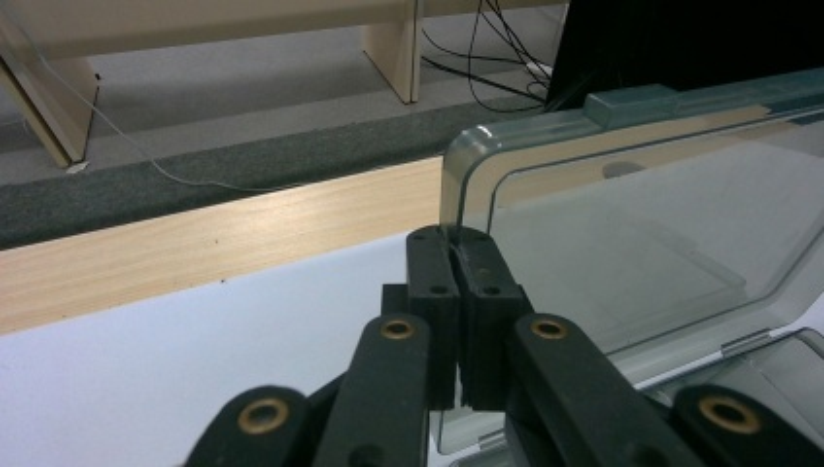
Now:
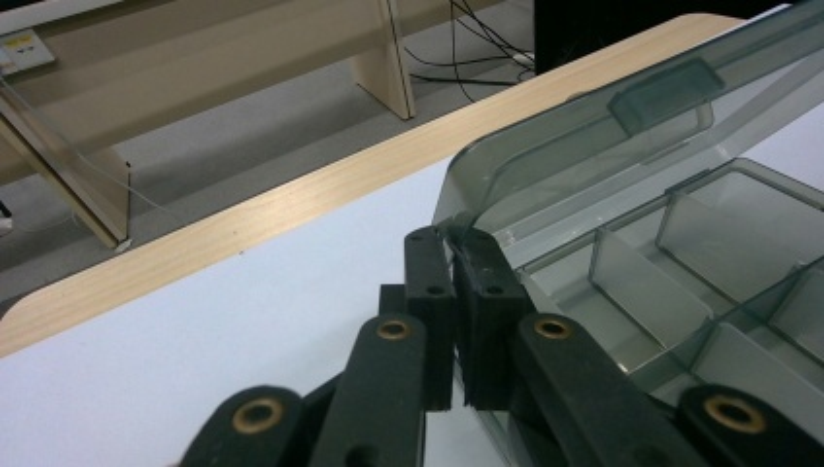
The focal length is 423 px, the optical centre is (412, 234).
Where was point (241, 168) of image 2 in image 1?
[224, 112]
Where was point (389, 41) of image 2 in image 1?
[408, 19]
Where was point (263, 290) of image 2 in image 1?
[243, 341]
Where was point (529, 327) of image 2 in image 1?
on the gripper
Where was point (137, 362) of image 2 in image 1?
[72, 410]
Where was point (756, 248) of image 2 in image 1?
out of view
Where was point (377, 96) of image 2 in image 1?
[382, 70]
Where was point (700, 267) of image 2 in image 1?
hidden
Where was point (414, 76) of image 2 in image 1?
[425, 60]
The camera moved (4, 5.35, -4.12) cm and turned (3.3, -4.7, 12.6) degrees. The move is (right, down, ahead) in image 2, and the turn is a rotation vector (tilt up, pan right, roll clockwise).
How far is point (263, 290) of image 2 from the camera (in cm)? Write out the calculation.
Match in image 1: (243, 341)
Lens distortion: small
With the camera's turn undone = (243, 341) rotated by (-3.3, 4.7, -12.6) degrees = (309, 394)
Disparity in y = 394 − 290 = 104 px
Pixels from centre = 394 − 234 = 160 px
Depth = (focal length × move down − pixels from centre × move ahead) / disparity = (423 × 5.35 − 160 × (-4.12)) / 104 = (2263.05 − (-659.2)) / 104 = 2922.25 / 104 = 28.1 cm
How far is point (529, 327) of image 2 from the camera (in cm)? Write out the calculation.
Match in image 1: it moves with the camera, so can't triangulate
Depth by eye ≈ 7.0 cm
